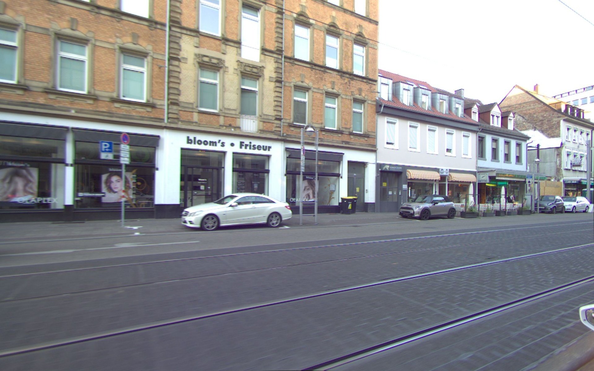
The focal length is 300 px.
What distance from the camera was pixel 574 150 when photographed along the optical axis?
1539 inches

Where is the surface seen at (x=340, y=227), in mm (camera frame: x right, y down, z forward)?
(1774, 1632, 13089)

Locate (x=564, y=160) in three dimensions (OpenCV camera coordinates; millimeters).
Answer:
(33038, -3293, 37946)

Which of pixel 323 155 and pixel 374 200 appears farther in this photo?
pixel 374 200

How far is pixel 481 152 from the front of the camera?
28.7 meters

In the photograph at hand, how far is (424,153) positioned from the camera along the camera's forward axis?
24341 mm

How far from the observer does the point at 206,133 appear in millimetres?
15433

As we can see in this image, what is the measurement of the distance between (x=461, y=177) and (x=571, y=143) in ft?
81.3

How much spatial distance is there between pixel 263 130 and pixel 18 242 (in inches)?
441

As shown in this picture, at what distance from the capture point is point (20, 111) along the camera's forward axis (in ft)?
39.3

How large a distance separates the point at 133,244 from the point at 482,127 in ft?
97.2

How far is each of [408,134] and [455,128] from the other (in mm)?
5844

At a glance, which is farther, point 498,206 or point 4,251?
point 498,206

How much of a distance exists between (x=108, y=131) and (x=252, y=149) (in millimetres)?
6730

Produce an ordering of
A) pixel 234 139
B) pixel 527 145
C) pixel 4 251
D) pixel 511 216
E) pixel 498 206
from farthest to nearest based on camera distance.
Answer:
pixel 527 145 > pixel 498 206 > pixel 511 216 > pixel 234 139 > pixel 4 251

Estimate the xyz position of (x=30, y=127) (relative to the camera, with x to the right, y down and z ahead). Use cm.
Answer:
(-1058, -229, 1198)

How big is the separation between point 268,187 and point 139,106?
745 centimetres

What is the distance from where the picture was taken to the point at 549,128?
37.6 m

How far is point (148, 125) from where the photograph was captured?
14.3 metres

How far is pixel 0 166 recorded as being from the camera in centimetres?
1212

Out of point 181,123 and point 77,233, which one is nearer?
point 77,233

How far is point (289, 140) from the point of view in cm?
1797

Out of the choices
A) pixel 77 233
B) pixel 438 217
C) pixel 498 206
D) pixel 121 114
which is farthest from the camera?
pixel 498 206
